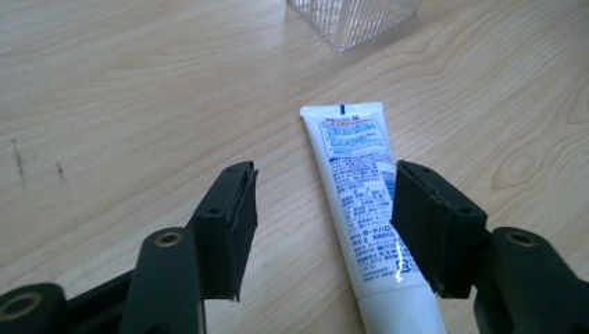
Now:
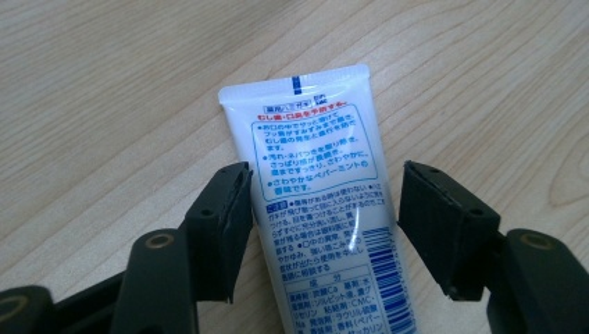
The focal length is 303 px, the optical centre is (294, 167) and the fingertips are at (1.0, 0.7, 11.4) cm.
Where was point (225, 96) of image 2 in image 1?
[304, 111]
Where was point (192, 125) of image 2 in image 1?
[283, 126]
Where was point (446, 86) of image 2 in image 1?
[427, 119]
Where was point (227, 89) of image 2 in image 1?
[305, 108]
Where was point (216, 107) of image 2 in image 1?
[297, 118]
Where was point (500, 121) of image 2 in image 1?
[460, 140]
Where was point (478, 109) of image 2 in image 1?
[446, 132]
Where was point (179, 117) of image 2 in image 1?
[276, 121]
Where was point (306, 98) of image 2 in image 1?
[347, 116]
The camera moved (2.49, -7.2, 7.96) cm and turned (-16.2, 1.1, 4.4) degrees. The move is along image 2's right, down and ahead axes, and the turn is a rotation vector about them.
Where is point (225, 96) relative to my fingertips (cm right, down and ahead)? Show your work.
In image 1: (304, 111)
Lens distortion: small
With the camera's turn undone = (304, 111) rotated by (16.2, -1.1, -4.4) degrees = (291, 14)
Parallax in y = 14 − 96 = -82 px
Pixels from centre = 14 − 167 = -153 px
Depth = (focal length × move down − pixels from centre × move ahead) / parallax = (303 × (-7.2) − (-153) × 7.96) / (-82) = (-2181.6 − (-1217.88)) / (-82) = -963.72 / (-82) = 11.8 cm
Right of the camera = (x − centre x) × depth / focal length = (225 − 294) × 11.8 / 303 = -2.7 cm
Down from the camera = (y − centre y) × depth / focal length = (96 − 167) × 11.8 / 303 = -2.8 cm
From the fingertips = (right, down, depth) − fingertips = (-2.7, -2.8, 11.8) − (1.0, 0.7, 11.4) = (-3.7, -3.5, 0.4) cm
Between the fingers? no
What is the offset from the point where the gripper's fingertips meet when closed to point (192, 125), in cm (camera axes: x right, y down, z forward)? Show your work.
In image 1: (283, 126)
Lens distortion: small
With the camera's turn undone = (283, 126) rotated by (16.2, -1.1, -4.4) degrees = (269, 34)
Parallax in y = 34 − 125 = -91 px
Pixels from centre = 34 − 167 = -133 px
Depth = (focal length × move down − pixels from centre × move ahead) / parallax = (303 × (-7.2) − (-133) × 7.96) / (-91) = (-2181.6 − (-1058.68)) / (-91) = -1122.92 / (-91) = 12.3 cm
Right of the camera = (x − centre x) × depth / focal length = (192 − 294) × 12.3 / 303 = -4.1 cm
Down from the camera = (y − centre y) × depth / focal length = (125 − 167) × 12.3 / 303 = -1.7 cm
From the fingertips = (right, down, depth) − fingertips = (-4.1, -1.7, 12.3) − (1.0, 0.7, 11.4) = (-5.1, -2.4, 0.9) cm
Between the fingers? no
